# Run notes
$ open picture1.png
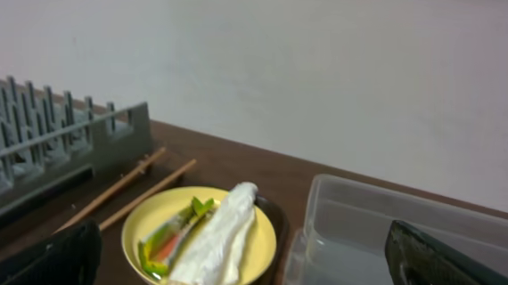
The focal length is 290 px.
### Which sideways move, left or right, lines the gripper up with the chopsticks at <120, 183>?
Left.

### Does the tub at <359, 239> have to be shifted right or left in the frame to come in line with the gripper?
Left.

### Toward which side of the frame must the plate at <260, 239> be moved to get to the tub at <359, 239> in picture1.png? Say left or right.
Right.

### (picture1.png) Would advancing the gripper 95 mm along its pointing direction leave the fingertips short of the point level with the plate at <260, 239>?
Yes.

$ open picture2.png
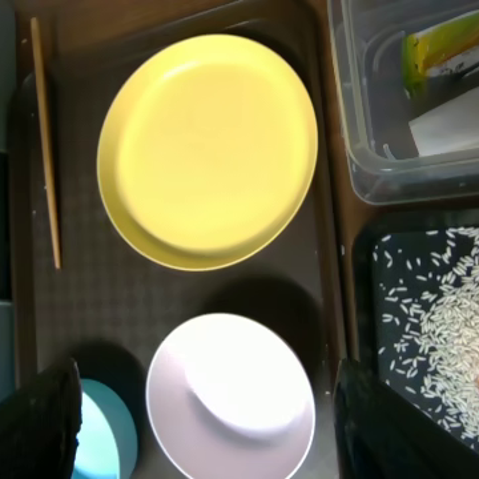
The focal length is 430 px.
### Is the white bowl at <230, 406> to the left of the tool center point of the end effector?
No.

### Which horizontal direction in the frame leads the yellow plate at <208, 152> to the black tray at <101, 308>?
Left.

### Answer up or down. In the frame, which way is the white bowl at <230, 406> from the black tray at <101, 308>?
Down.

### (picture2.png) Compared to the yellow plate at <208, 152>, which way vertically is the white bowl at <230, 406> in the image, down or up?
Down.

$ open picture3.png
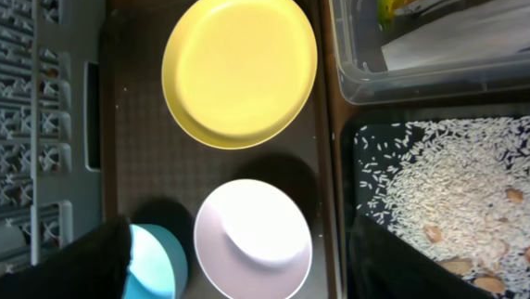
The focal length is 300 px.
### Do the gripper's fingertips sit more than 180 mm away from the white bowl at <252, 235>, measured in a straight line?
Yes.

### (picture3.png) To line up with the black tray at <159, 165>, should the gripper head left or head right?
Left.

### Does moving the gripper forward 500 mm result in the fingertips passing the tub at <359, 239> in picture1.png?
Yes.

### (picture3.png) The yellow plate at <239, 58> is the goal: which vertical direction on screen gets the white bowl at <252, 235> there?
Up.

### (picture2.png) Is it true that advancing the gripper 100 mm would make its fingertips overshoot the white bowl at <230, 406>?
No.

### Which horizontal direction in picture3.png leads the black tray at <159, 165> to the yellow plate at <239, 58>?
Right.

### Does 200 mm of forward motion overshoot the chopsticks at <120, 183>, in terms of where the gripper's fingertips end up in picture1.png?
No.

